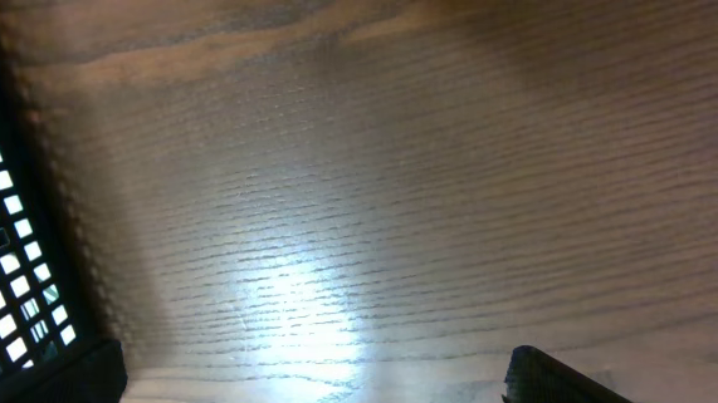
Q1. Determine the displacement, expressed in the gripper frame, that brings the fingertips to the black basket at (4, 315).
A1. Left 0.138 metres, down 0.041 metres, forward 0.075 metres

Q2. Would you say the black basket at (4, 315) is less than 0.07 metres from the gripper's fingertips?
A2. No

